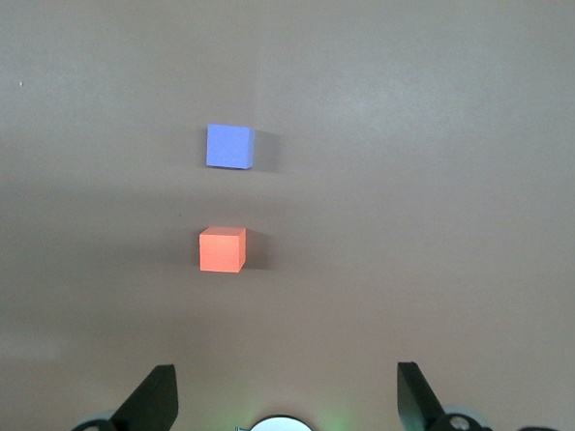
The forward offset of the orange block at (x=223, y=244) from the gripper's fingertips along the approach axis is 42.3 centimetres.
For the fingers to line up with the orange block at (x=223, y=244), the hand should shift 12.4 centimetres left.
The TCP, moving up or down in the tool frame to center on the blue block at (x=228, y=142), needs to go 14.7 centimetres up.
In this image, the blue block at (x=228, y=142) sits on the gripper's left.
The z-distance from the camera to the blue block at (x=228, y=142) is 54.4 centimetres.
